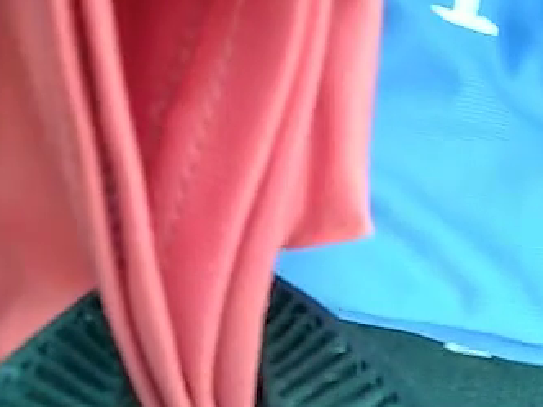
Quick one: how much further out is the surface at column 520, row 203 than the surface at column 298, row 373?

13.7 centimetres

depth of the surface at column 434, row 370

26.4 centimetres

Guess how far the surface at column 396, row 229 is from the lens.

23.0 centimetres

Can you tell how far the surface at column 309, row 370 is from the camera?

10.2 centimetres

